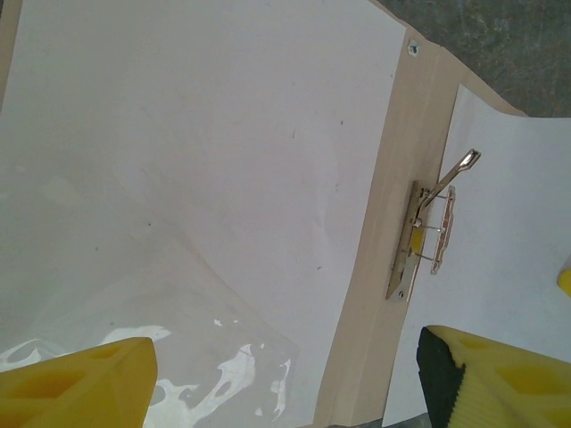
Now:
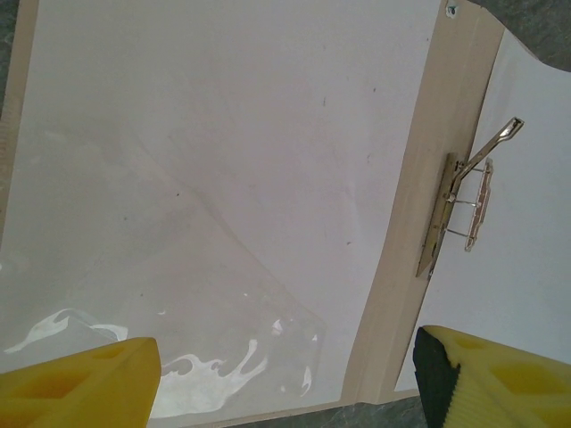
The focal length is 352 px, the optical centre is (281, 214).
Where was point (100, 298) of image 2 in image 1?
[69, 328]
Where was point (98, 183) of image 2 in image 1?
[70, 215]
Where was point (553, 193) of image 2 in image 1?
[515, 216]
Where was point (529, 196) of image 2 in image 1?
[493, 219]
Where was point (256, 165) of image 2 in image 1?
[227, 195]
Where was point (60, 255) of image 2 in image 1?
[29, 286]
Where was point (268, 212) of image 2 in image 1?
[239, 240]
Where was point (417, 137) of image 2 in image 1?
[384, 166]
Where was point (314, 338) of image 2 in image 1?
[287, 363]
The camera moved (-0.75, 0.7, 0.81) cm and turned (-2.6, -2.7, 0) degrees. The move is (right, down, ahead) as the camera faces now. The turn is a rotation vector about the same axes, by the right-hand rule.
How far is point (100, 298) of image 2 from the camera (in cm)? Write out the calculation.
Match in image 1: (69, 328)
Lens distortion: small
With the camera's turn undone = (69, 328) rotated by (2.6, 2.7, 0) degrees = (94, 308)
Disparity in y = 308 - 298 = 10 px
Pixels from centre = 308 - 214 = 94 px
Depth = (focal length * move down - pixels from centre * move ahead) / disparity = (352 * 0.7 - 94 * 0.81) / 10 = (246.4 - 76.14) / 10 = 170.26 / 10 = 17.0 cm
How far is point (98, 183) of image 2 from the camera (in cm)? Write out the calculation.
Match in image 1: (70, 215)
Lens distortion: small
With the camera's turn undone = (70, 215) rotated by (2.6, 2.7, 0) degrees = (92, 199)
Disparity in y = 199 - 183 = 16 px
Pixels from centre = 199 - 214 = -15 px
Depth = (focal length * move down - pixels from centre * move ahead) / disparity = (352 * 0.7 - (-15) * 0.81) / 16 = (246.4 - (-12.15)) / 16 = 258.55 / 16 = 16.2 cm
